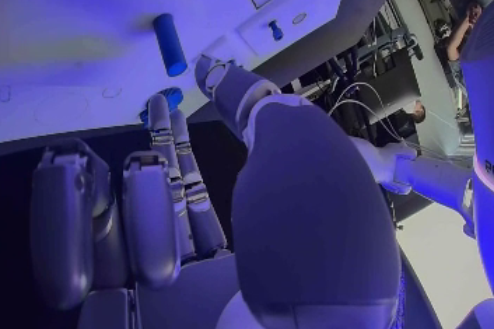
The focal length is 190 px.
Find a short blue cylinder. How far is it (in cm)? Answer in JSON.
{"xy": [167, 38], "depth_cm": 12.6}
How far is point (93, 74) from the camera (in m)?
0.150
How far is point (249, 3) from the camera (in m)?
0.181
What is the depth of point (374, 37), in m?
1.082
